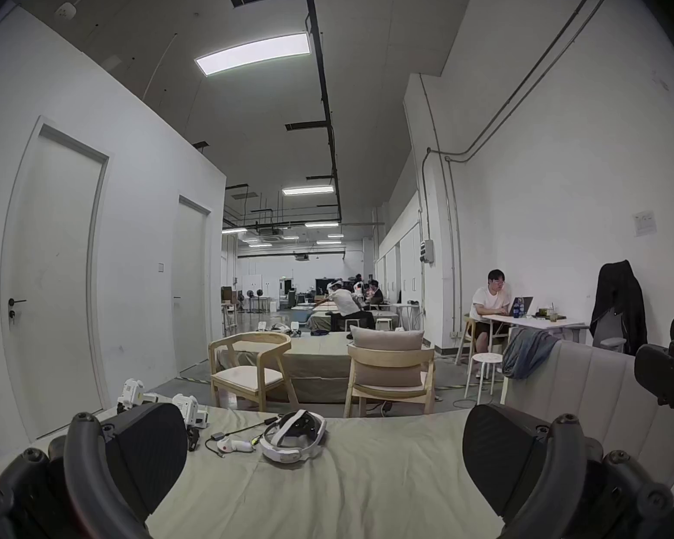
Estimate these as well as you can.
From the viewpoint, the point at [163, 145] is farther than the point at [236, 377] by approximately 0.67 m.
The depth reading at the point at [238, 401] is 1.93 m.
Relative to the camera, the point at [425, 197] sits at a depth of 4.16 m.
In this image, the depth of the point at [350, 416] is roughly 1.44 m.
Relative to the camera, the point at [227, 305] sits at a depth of 6.21 m.
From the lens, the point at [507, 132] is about 2.38 m away.
